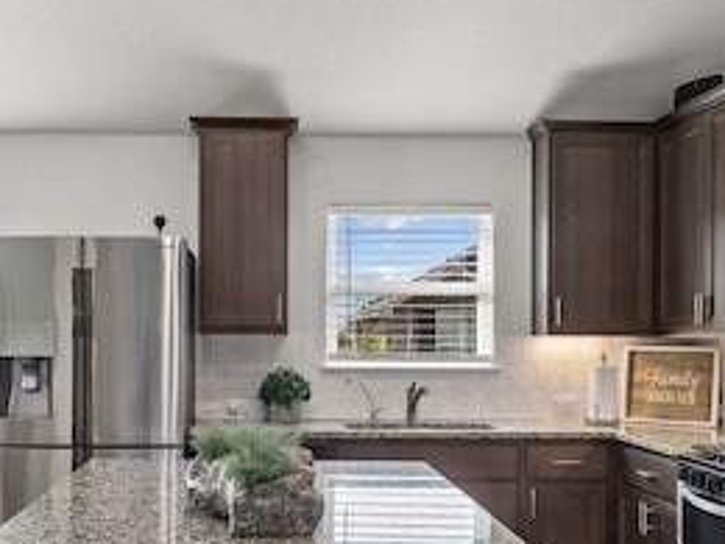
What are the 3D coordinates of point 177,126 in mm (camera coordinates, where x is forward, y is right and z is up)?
(5750, -959, 741)

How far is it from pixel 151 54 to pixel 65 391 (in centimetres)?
162

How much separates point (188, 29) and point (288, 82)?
0.59m

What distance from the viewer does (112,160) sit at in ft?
19.0

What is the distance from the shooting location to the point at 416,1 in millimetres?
4959

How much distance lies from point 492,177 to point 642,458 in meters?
1.76

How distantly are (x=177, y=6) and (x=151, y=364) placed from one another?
1570 mm

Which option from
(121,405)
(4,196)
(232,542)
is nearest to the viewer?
(232,542)

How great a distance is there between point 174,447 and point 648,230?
2554 mm

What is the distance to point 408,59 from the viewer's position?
17.5 feet

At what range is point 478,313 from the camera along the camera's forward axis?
6.01m

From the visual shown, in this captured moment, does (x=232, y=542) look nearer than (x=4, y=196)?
Yes

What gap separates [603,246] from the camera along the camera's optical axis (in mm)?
5665

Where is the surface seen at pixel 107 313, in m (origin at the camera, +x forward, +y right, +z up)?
(4.83, -1.12, -0.18)

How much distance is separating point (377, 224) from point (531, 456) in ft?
4.93

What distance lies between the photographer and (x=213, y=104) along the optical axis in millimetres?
5594

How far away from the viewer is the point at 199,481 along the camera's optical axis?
276 centimetres

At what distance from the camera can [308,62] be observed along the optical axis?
17.4 feet

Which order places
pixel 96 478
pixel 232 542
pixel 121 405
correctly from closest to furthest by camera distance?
1. pixel 232 542
2. pixel 96 478
3. pixel 121 405

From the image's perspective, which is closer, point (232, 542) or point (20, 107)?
point (232, 542)

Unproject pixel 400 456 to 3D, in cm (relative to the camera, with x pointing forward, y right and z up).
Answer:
(519, 17, -86)

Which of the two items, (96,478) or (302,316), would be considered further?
(302,316)

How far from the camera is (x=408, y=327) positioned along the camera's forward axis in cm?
597
